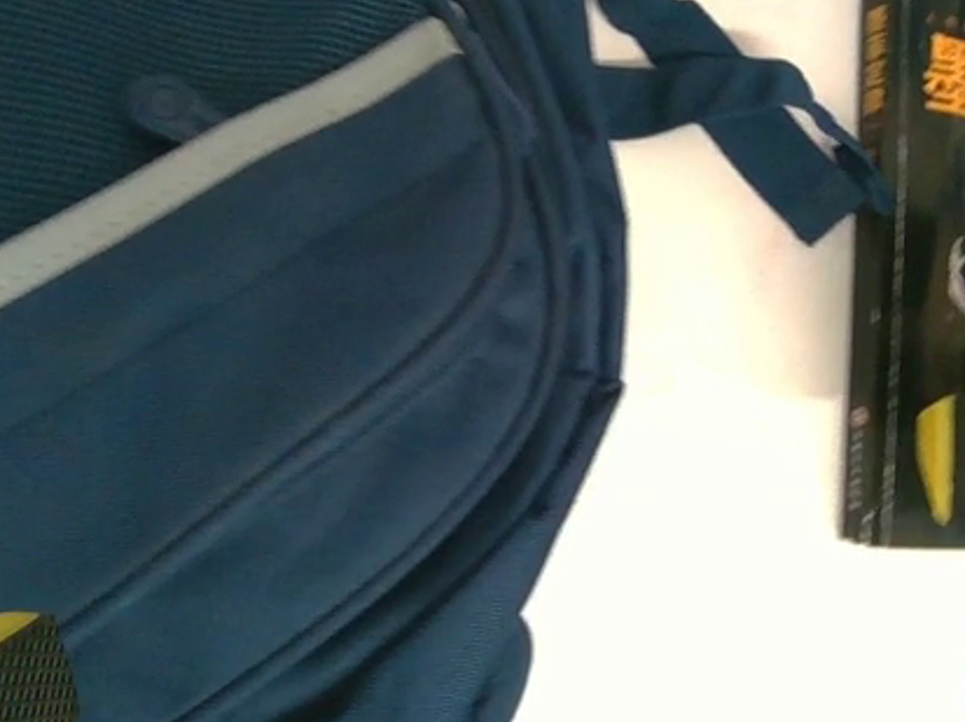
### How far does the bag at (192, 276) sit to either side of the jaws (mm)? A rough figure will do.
65 millimetres to the left

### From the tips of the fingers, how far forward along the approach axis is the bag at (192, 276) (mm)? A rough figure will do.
98 millimetres

